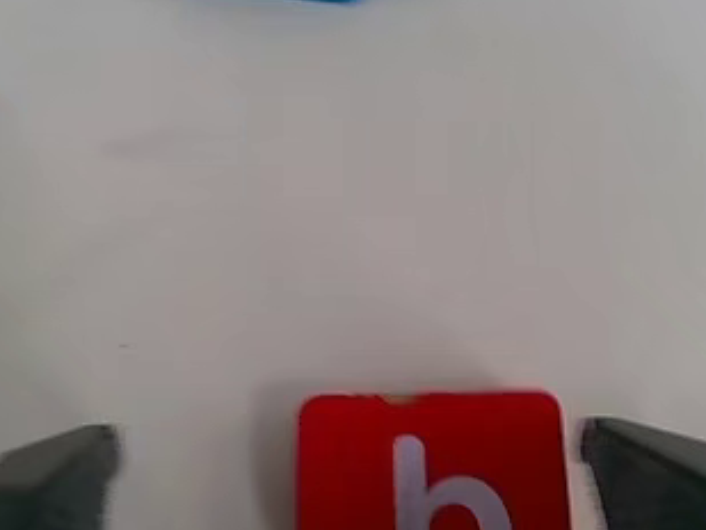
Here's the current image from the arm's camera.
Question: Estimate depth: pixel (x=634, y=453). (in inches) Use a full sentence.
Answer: From the lens, pixel (x=634, y=453) is about 3.5 inches away.

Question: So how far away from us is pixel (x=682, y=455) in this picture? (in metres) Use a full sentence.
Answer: In this image, the depth of pixel (x=682, y=455) is roughly 0.084 metres.

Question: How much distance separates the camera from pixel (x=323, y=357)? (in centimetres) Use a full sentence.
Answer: Pixel (x=323, y=357) lies at roughly 12.1 centimetres from the camera.

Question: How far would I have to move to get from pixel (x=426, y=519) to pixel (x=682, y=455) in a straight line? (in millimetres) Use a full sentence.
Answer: The straight-line distance between pixel (x=426, y=519) and pixel (x=682, y=455) is 30 millimetres.

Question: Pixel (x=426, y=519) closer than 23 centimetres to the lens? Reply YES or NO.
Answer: YES

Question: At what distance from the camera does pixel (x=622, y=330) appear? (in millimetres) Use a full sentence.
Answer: The distance between the lens and pixel (x=622, y=330) is 125 millimetres.

